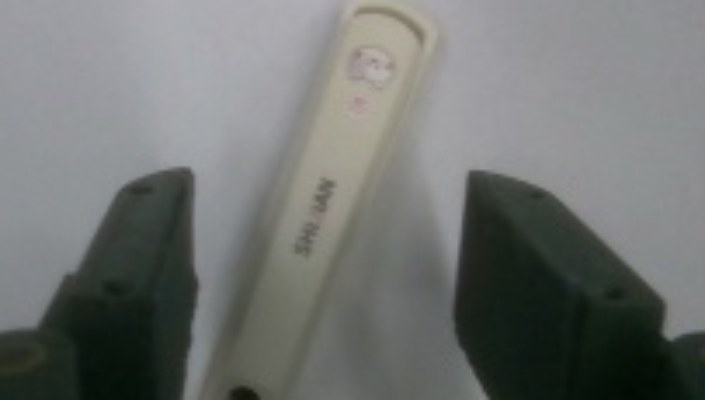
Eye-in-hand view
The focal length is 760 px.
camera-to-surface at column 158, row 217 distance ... 3.3 in.
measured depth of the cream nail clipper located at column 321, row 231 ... 4.7 in.
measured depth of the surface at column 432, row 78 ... 4.9 in.
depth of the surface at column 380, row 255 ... 4.8 in.
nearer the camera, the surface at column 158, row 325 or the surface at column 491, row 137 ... The surface at column 158, row 325.
